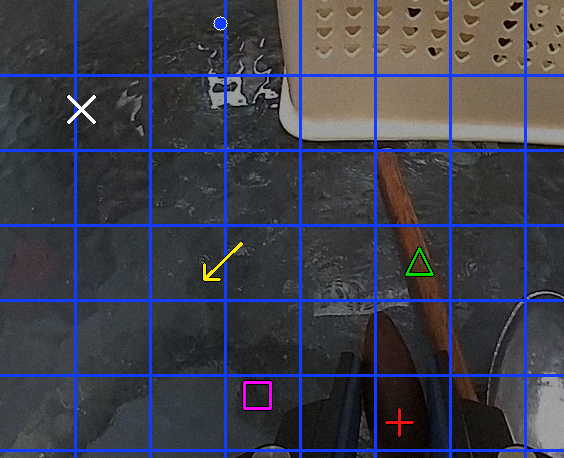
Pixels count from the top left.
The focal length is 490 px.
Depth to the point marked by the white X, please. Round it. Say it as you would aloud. eight inches
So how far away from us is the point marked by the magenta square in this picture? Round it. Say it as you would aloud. five inches
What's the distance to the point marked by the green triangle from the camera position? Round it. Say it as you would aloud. six inches
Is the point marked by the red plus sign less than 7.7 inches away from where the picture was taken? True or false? true
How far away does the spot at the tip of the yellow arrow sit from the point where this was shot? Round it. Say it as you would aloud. six inches
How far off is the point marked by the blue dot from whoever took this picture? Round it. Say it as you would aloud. nine inches
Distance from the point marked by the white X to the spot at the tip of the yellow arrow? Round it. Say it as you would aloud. four inches
